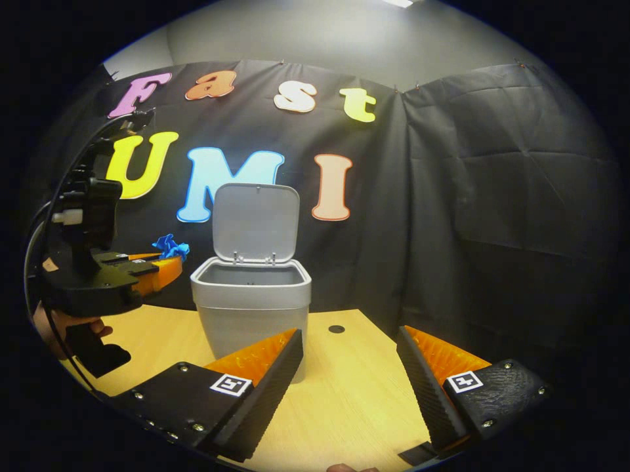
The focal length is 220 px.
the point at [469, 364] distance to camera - 2.6 inches
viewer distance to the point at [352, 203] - 33.3 inches
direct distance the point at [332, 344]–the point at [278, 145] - 31.8 inches
